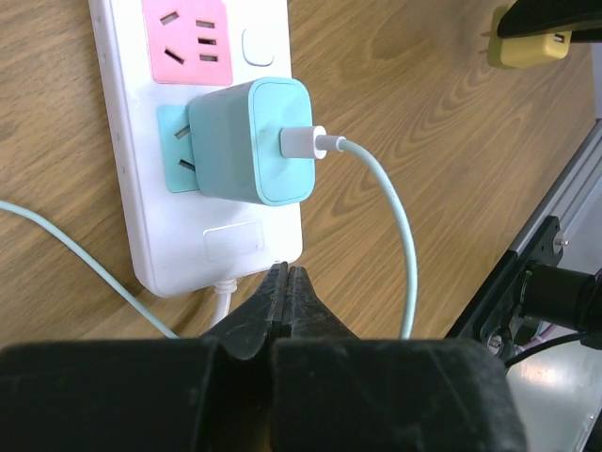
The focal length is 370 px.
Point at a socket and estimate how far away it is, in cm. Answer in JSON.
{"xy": [186, 32], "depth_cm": 13.9}
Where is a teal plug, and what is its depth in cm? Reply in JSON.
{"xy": [237, 121], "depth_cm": 12.0}
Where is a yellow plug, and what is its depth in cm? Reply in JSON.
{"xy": [514, 52], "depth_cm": 25.0}
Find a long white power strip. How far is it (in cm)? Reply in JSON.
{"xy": [193, 240], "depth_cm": 15.4}
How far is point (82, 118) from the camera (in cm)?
15.0
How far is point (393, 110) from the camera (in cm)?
26.0
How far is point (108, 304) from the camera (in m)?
0.17
